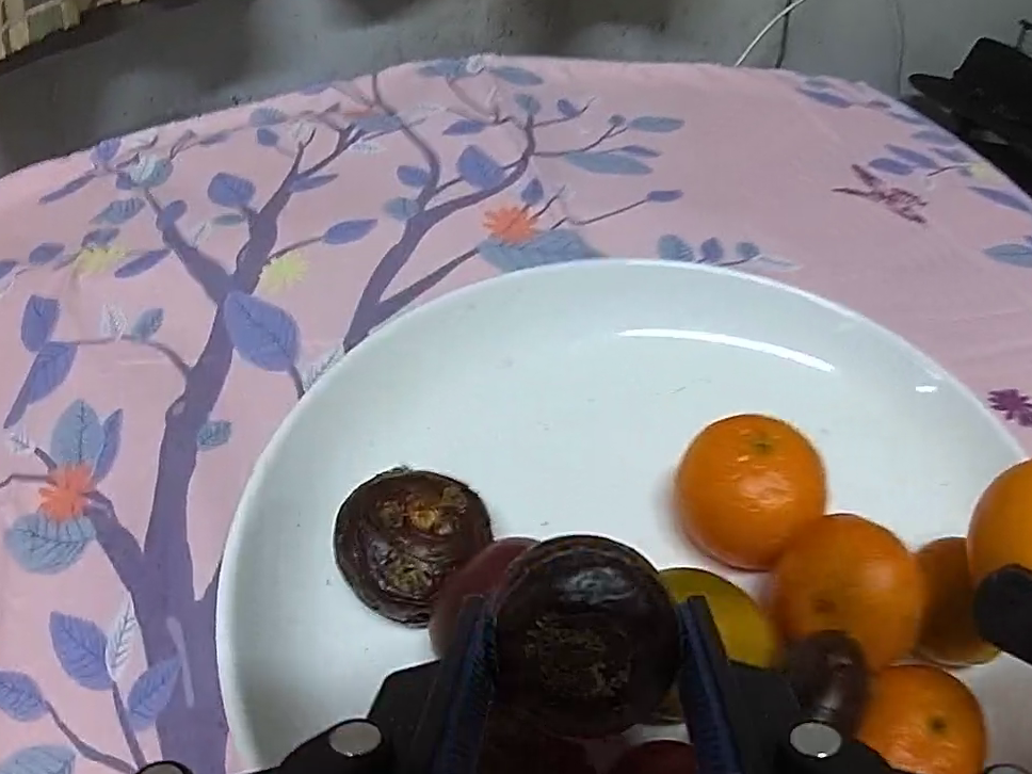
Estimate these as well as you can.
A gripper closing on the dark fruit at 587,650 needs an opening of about 3.0 cm.
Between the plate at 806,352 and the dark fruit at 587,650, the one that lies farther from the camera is the plate.
